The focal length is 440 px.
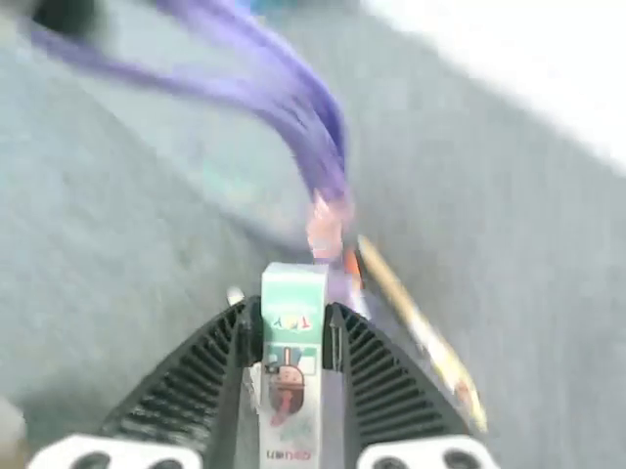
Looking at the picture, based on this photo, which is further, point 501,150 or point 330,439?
point 501,150

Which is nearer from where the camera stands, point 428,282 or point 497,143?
point 428,282

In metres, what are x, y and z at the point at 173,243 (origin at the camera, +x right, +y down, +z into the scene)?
(-0.112, 0.007, 0.332)

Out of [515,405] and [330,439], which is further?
[515,405]

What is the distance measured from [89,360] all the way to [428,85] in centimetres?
39.4

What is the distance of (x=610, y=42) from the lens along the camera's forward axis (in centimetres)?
37.0

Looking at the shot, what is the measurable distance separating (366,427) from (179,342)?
0.757 ft

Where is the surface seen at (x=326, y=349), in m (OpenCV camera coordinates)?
(0.001, 0.032, 0.125)

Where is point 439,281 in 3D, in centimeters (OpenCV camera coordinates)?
(8.8, 3.5, 33.0)

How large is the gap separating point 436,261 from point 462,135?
14.9 centimetres

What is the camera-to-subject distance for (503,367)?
29.6cm

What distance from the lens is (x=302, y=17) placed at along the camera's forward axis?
516 mm

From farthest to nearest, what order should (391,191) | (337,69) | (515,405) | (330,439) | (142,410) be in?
(337,69) → (391,191) → (515,405) → (330,439) → (142,410)

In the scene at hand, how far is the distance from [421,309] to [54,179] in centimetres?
30.7

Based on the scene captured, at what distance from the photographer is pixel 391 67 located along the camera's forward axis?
474 mm

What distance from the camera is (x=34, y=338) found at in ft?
0.931

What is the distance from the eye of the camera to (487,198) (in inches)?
14.98

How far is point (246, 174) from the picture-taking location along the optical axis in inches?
14.79

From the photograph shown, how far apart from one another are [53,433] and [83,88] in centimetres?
31.2

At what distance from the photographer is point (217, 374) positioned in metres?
0.097

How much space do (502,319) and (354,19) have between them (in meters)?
0.387

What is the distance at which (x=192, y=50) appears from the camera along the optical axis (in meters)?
0.465

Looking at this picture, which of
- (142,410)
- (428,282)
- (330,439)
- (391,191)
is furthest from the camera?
(391,191)
